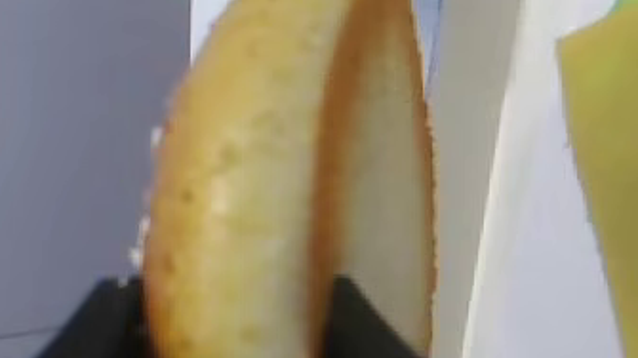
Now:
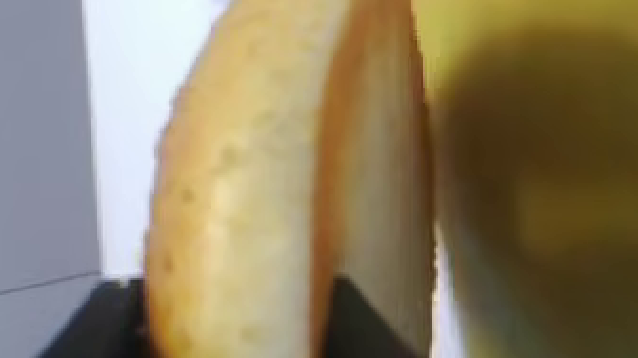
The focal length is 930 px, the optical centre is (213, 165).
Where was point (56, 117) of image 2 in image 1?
[134, 162]
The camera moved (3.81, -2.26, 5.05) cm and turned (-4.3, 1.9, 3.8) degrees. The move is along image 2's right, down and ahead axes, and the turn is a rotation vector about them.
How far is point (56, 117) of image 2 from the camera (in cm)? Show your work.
In image 1: (134, 162)
Lens distortion: small
Without the rotation = (134, 162) rotated by (4.3, -1.9, -3.8) degrees = (100, 98)
Disparity in x = 100 - 56 = 44 px
Pixels from centre = 100 - 213 = -113 px
Depth = (focal length · move right - pixels from centre · move ahead) / disparity = (930 · 3.81 - (-113) · 5.05) / 44 = (3543.3 - (-570.65)) / 44 = 4113.95 / 44 = 93.5 cm
